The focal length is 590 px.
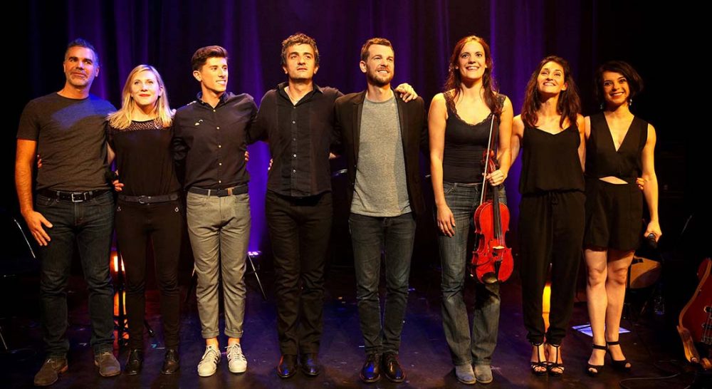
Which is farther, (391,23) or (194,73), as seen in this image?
(391,23)

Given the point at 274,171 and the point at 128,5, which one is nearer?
the point at 274,171

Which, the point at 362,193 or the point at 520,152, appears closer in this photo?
the point at 362,193

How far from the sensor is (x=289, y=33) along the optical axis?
19.9 ft

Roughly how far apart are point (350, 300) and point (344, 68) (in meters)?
2.48

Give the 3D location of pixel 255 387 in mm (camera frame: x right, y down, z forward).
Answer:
(-538, 1040, 3158)

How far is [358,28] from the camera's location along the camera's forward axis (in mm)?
6051

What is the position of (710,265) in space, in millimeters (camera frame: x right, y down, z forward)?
(2128, 426, 3527)

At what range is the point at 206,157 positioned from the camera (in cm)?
324

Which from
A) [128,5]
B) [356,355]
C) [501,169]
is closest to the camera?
[501,169]

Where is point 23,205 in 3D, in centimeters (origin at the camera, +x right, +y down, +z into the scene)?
(-188, 6, 333)

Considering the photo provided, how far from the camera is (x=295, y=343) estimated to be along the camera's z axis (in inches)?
131

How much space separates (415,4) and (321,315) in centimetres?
385

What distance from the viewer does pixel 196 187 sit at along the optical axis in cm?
327

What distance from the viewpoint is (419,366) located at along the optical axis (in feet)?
11.3

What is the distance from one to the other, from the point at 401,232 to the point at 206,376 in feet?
4.51

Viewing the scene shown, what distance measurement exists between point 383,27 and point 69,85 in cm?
339

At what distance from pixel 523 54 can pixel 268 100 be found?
12.1 feet

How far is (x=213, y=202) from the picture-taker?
3248 millimetres

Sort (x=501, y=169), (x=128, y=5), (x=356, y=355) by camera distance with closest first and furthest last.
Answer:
(x=501, y=169) < (x=356, y=355) < (x=128, y=5)

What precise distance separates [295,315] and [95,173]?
140 cm

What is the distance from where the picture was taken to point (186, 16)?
5902 millimetres

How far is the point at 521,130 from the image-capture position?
3.28m
